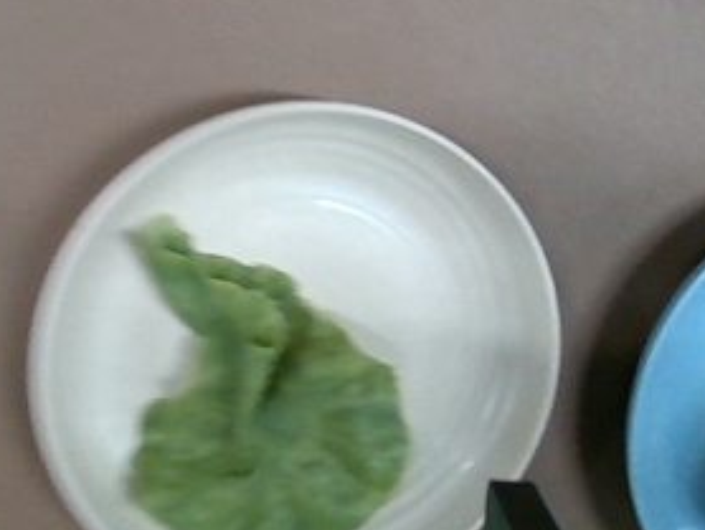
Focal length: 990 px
> What distance is the point at (x=371, y=77) from the camera at? (Unit: meters)
0.368 m.
> Given 0.8 m, is the point at (x=54, y=252) nearer the camera than that?
Yep.
> What depth would a depth sensor at the camera report for the point at (x=703, y=290)? (Unit: meters)
0.407 m.
> How far does the point at (x=117, y=209) lie from the point of view of this shot? (Unit: meters)
0.340 m.
> Work out how far the point at (x=92, y=356) is from the camera's viewpoint. (Unit: meters)
0.358 m.
> Please give distance of the point at (x=371, y=77) from the point at (x=391, y=239). (Unit: meters)
0.062 m.
> does the camera sit more than 0.2 m from the point at (x=391, y=239)
Yep.
> Give me the depth of the point at (x=683, y=148). (Unit: meters)
0.407 m.
